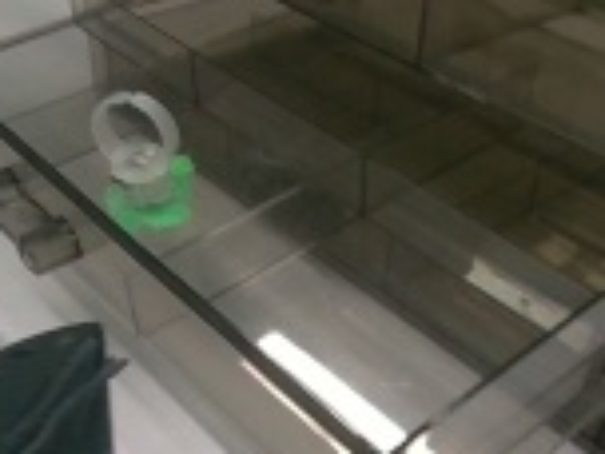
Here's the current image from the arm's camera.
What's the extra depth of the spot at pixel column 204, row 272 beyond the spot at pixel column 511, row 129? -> It's 6.3 centimetres farther away.
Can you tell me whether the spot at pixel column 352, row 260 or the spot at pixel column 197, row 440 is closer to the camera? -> The spot at pixel column 197, row 440 is in front.
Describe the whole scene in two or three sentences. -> A transparent, smoky plastic drawer or bin with dividers is seen from above at an angle. A small clear plastic item with a round raised part and a bright green part sits in one of its compartments, toward the upper left. A bright strip of reflected light shows near the bottom, and a dark object pokes in at the lower left corner.
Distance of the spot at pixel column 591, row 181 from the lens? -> Looks like 17.7 centimetres.
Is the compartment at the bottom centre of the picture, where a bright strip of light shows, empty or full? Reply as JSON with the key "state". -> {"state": "empty"}
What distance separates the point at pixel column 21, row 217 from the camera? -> Maybe 19.3 centimetres.
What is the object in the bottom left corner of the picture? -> A dark, blackish-green piece, perhaps part of the gripper
